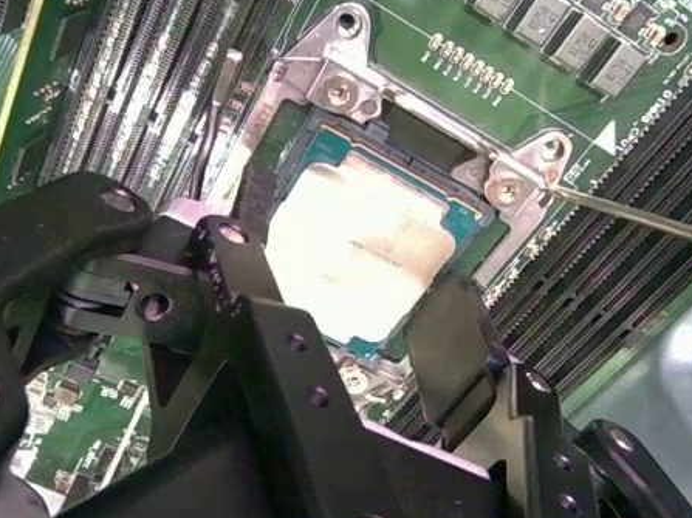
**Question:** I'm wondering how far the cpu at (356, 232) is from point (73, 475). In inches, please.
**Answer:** 5.7 inches

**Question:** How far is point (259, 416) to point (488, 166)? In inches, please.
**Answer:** 3.8 inches

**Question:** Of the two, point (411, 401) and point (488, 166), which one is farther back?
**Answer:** Point (411, 401)

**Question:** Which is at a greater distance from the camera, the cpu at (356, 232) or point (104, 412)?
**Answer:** Point (104, 412)

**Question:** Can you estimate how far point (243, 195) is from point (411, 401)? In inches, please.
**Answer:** 3.5 inches

